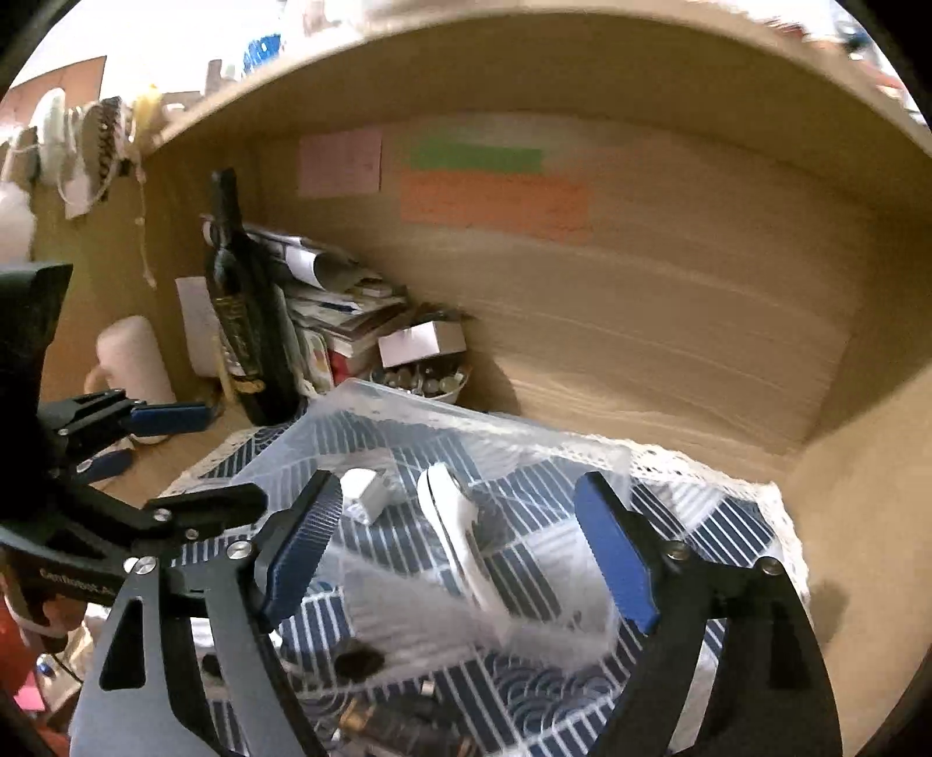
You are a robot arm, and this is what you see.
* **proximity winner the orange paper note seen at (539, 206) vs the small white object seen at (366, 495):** The small white object
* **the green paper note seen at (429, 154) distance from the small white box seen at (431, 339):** 0.203 meters
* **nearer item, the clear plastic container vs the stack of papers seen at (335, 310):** The clear plastic container
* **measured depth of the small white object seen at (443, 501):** 0.255 meters
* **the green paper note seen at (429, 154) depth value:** 0.327 meters
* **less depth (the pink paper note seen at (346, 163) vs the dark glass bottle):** The dark glass bottle
